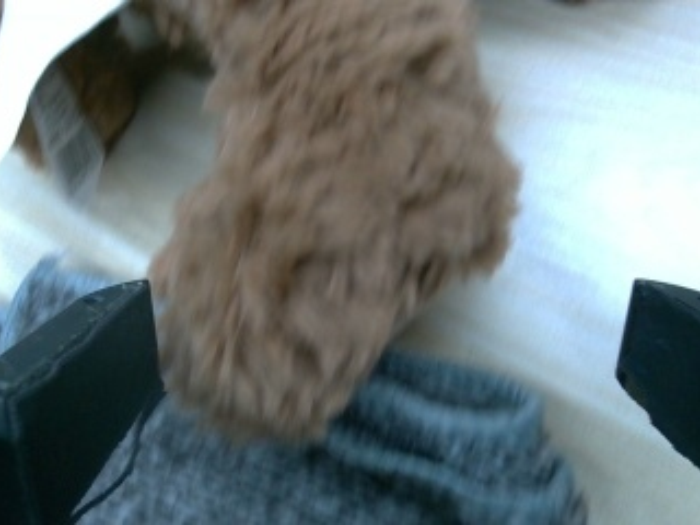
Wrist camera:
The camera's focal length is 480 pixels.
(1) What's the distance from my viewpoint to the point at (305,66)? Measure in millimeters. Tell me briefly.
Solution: The point at (305,66) is at a depth of 78 mm.
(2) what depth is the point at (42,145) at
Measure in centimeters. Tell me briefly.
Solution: The distance from the camera to the point at (42,145) is 13.4 cm.
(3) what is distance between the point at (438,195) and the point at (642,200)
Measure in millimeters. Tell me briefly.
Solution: As the crow flies, the point at (438,195) to the point at (642,200) is 76 mm.
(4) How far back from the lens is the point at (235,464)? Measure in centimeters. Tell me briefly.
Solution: The point at (235,464) lies at roughly 11.8 cm from the camera.
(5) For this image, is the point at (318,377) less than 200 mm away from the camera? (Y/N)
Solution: Y.
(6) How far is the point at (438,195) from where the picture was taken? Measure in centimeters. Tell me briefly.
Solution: The point at (438,195) has a depth from the camera of 8.8 cm.
